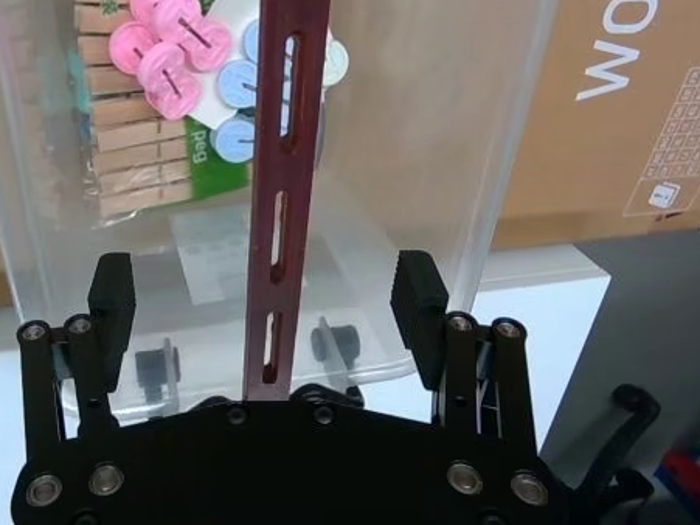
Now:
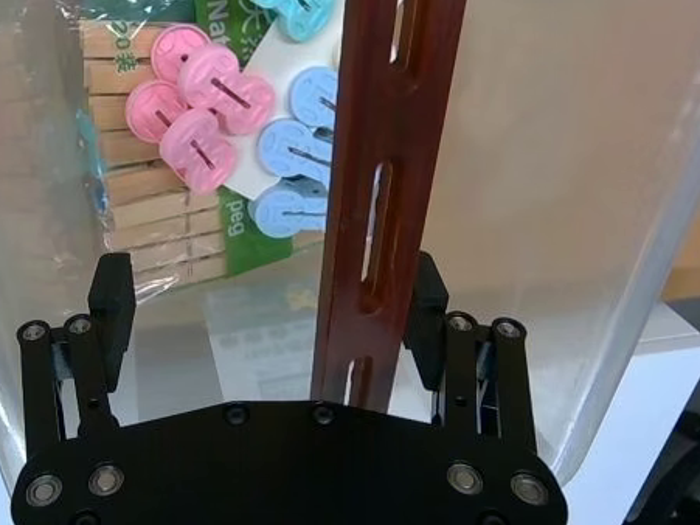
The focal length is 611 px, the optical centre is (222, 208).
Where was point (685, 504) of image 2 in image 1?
[624, 473]
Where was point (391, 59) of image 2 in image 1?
out of view
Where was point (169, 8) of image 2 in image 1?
out of view
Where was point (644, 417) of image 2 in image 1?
[555, 342]
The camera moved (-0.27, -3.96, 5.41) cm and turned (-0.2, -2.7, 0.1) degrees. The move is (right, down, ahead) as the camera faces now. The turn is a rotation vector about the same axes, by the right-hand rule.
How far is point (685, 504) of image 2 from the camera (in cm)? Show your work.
Match in image 1: (624, 473)
Lens distortion: small
Without the rotation = (624, 473) rotated by (0.2, 2.7, -0.1) degrees = (666, 478)
Parallax in y = 478 − 504 = -26 px
Pixels from centre = 478 − 208 = 270 px
Depth = (focal length × move down − pixels from centre × move ahead) / parallax = (611 × (-3.96) − 270 × 5.41) / (-26) = (-2419.56 − 1460.7) / (-26) = -3880.26 / (-26) = 149.2 cm
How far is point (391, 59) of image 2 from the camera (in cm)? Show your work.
Match in image 1: out of view, so can't triangulate
Depth by eye ≈ 10.4 cm
